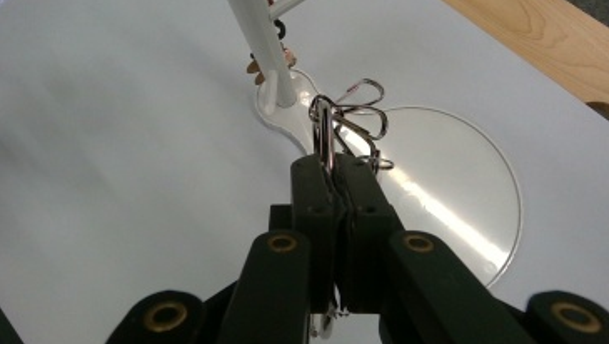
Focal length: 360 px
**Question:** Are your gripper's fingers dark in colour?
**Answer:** Yes, your gripper's fingers are black or very dark.

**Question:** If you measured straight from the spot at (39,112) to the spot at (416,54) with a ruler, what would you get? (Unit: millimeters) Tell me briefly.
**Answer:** 390 millimetres

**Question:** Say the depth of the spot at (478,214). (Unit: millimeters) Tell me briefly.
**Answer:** 295 millimetres, roughly.

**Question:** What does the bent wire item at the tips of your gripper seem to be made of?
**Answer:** Shiny metal

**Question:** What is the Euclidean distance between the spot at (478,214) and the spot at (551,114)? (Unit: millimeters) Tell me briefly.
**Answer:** Around 112 millimetres.

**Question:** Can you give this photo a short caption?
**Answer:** Dark gripper above a clear round item on a white surface

